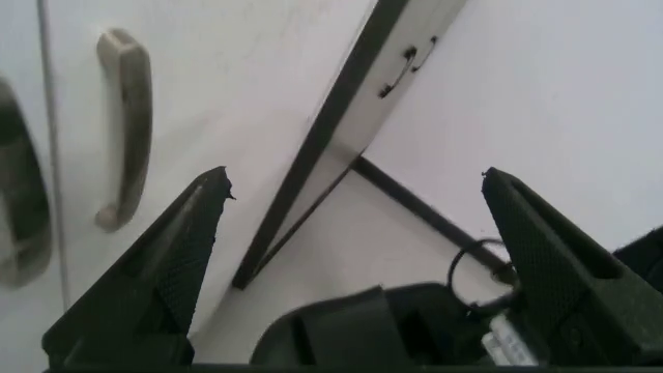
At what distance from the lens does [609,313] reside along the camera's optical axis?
0.230ft

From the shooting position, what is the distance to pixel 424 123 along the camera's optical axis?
1.003 meters

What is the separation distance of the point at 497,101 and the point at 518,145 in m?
0.138

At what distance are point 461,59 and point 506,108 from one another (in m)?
0.176

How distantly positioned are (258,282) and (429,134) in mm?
641

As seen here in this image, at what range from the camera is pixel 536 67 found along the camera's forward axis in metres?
0.828

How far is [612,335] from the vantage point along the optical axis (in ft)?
0.228

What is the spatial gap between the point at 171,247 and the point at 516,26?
0.962 meters

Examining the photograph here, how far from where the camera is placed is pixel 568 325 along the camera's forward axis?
8.3 cm

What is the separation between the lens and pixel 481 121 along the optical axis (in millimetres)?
934

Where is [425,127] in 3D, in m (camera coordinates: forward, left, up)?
(1.008, -0.290, 0.188)

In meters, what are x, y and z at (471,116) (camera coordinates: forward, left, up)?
(0.938, -0.401, 0.207)

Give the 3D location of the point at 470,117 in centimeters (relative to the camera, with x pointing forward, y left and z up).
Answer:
(94.1, -39.9, 20.5)

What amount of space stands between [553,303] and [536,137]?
3.153 ft

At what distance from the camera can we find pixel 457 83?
916 mm

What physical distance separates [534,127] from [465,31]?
309mm

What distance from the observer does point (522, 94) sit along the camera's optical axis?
86.8 cm

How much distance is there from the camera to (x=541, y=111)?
0.861 m
